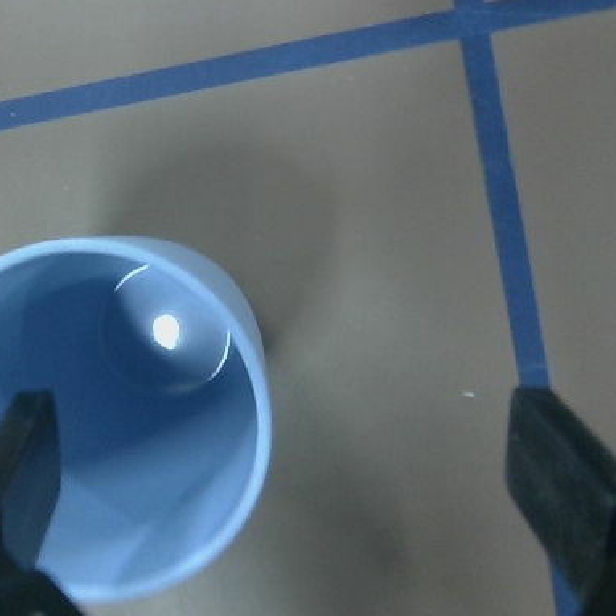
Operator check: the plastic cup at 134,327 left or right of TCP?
left
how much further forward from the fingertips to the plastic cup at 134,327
around 9.9 centimeters
